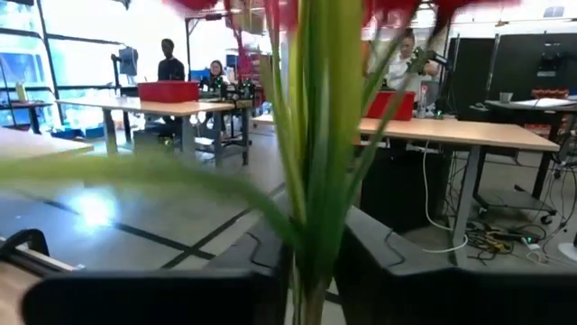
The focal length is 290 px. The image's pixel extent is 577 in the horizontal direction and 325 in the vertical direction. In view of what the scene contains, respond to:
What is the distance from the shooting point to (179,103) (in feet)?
9.502

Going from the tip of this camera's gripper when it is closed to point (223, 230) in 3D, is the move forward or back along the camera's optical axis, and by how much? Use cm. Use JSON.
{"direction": "forward", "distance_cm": 210.9}

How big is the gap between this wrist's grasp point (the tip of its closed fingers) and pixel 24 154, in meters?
1.556

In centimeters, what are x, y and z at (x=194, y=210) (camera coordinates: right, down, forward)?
(-79.8, 44.2, 253.0)

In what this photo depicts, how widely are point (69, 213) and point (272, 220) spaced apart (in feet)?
9.961

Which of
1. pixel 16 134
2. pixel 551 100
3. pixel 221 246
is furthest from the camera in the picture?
pixel 551 100

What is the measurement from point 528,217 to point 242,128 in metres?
3.026

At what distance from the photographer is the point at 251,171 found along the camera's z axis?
343.0 centimetres

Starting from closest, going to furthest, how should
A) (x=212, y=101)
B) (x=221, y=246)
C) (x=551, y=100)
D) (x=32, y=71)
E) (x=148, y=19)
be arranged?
1. (x=221, y=246)
2. (x=551, y=100)
3. (x=212, y=101)
4. (x=32, y=71)
5. (x=148, y=19)

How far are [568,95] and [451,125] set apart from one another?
101.1 cm

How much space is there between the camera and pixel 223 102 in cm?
323.2

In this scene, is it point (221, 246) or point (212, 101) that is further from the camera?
point (212, 101)

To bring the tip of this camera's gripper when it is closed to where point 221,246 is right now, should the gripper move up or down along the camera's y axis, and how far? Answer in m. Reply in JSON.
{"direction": "down", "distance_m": 0.579}

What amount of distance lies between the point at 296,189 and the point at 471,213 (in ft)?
9.834

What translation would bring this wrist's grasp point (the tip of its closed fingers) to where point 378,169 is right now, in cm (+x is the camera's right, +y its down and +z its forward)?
(69.3, 5.6, 214.7)

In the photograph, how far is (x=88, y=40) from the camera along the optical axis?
14.219 ft

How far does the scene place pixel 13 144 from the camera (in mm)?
1338

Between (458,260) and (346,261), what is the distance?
223.8 centimetres

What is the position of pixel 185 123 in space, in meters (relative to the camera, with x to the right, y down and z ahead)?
(-0.938, -0.335, 2.710)

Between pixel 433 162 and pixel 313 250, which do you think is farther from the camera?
pixel 433 162

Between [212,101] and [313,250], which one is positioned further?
[212,101]

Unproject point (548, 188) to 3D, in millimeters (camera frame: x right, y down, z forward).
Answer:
(2620, 288, 2902)

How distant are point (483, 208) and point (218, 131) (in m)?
2.718

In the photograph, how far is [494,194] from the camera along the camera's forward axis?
2.785 meters

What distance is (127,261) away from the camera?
1.855 metres

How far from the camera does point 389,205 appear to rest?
7.534 feet

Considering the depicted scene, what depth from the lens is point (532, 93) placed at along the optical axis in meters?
2.404
